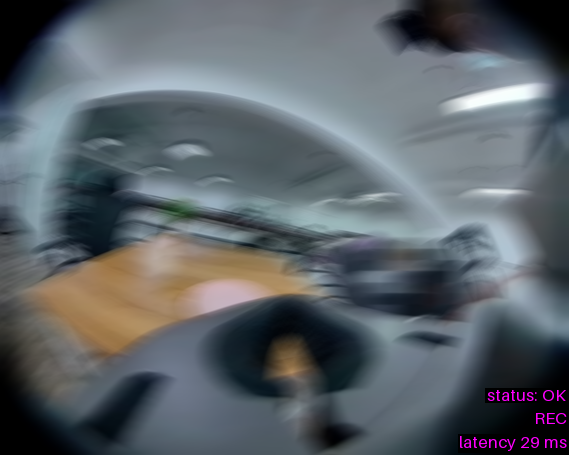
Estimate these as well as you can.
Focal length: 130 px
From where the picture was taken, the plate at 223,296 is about 0.42 m away.
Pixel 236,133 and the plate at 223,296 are 4.22 m apart.
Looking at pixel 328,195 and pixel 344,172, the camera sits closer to pixel 344,172.
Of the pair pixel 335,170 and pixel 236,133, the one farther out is pixel 335,170.
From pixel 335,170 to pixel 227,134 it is 3.55 m.
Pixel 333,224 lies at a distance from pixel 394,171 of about 4.07 m.
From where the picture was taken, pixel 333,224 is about 5.89 m away.
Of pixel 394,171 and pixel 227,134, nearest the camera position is pixel 394,171.
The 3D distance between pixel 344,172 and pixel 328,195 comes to 1.77 m.
